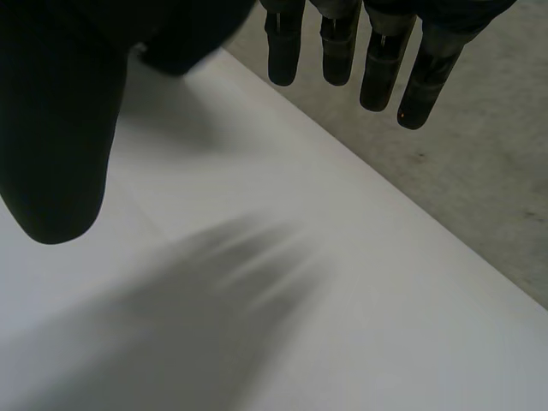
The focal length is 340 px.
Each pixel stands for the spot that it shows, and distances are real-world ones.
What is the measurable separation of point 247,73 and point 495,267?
0.642 meters

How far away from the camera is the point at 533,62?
0.530 m

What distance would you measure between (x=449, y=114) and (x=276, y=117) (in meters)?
0.317

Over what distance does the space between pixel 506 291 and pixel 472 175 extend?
20.7 cm

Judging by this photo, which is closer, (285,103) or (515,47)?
(515,47)

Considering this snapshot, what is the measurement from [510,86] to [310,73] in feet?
1.198

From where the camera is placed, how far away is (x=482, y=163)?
591 millimetres

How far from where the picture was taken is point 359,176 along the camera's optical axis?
2.074ft

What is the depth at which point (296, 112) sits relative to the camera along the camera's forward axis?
72.4cm

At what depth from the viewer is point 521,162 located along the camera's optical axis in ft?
1.842

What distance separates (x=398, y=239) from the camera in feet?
1.804

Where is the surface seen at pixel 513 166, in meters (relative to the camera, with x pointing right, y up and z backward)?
(0.412, 0.062, -0.568)

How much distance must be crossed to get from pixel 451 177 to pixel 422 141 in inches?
3.35

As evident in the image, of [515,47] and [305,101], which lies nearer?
[515,47]

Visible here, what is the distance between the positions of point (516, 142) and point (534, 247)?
0.182 m

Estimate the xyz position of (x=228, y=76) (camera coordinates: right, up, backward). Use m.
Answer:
(-0.093, 0.273, -0.729)

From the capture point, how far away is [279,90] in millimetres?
761

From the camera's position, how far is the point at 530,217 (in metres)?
0.570

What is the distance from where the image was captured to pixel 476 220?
2.009 ft

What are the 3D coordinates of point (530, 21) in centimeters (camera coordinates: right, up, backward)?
(40.5, 28.3, -52.3)
